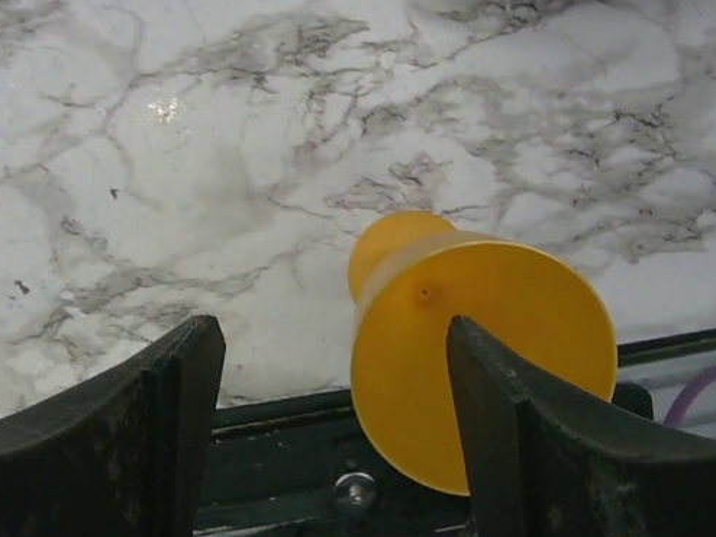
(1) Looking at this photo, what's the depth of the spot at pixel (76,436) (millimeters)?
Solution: 76 millimeters
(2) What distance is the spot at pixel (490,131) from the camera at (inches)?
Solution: 12.8 inches
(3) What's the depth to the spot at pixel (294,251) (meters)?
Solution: 0.333 meters
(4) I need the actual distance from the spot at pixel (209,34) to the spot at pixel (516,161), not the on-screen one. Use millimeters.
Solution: 188 millimeters
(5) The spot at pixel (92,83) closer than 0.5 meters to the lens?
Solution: yes
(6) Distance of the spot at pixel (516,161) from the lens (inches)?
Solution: 13.0 inches
